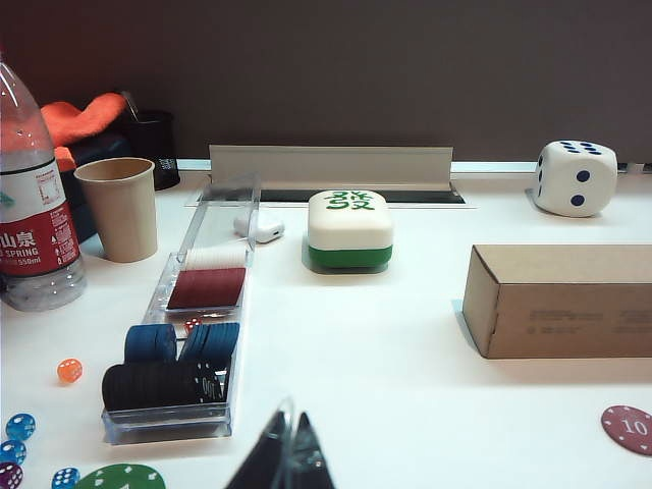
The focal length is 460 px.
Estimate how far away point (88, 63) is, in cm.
67.5
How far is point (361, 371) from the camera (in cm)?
34.6
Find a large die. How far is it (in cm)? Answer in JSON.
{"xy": [576, 176], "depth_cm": 58.3}
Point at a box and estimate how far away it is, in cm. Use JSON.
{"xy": [564, 301], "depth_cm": 33.8}
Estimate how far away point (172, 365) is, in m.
0.293
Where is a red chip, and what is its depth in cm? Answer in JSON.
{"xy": [629, 428], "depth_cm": 29.9}
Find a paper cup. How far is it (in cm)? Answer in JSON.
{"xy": [116, 209], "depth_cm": 45.3}
